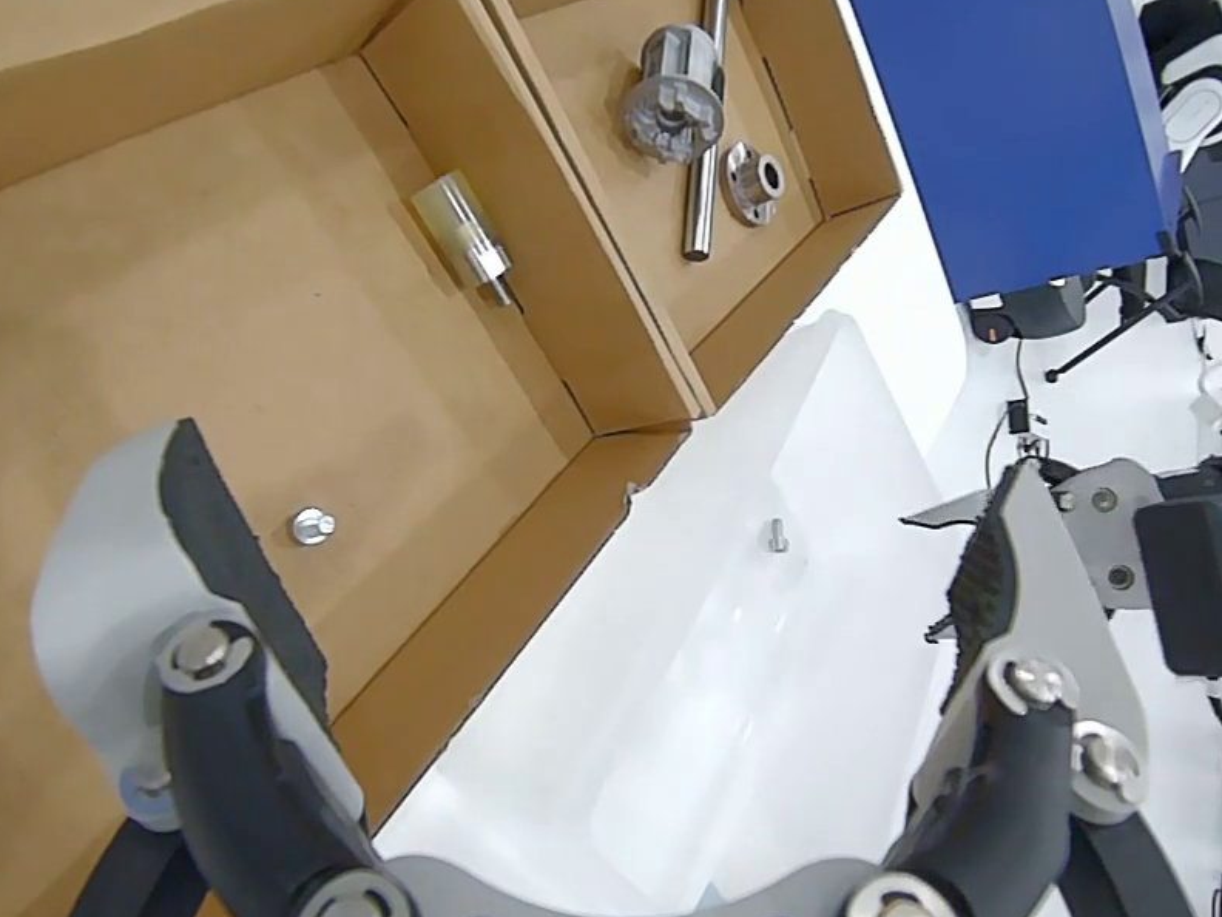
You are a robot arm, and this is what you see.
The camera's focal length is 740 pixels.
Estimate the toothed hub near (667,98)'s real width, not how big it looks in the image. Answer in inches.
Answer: 2.1 in.
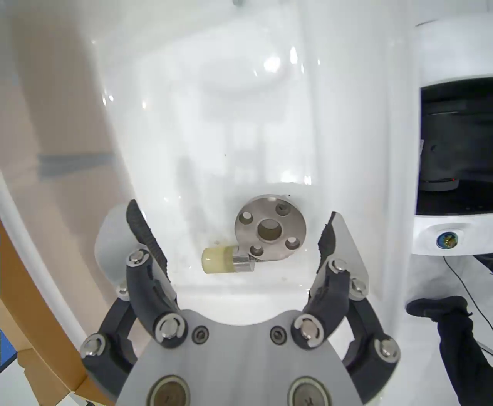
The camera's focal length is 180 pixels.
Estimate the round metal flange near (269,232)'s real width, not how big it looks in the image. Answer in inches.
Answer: 2.2 in.
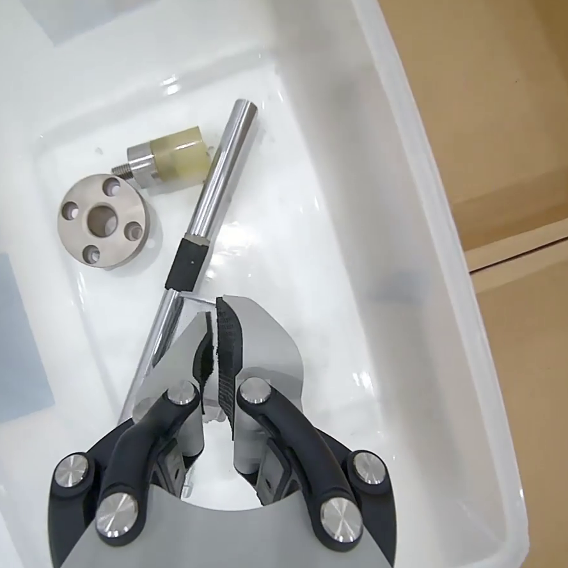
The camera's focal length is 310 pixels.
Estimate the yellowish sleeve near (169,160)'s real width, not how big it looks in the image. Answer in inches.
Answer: 1.2 in.
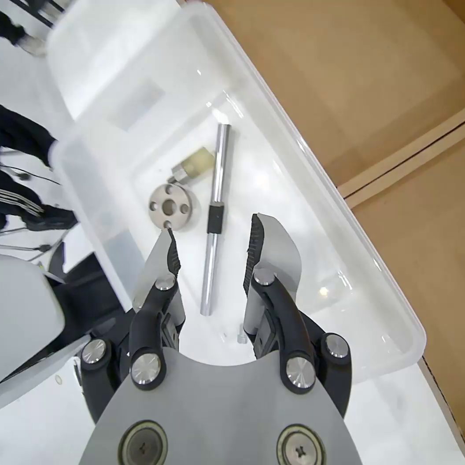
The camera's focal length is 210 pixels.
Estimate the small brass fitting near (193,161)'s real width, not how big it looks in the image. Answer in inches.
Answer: 0.9 in.
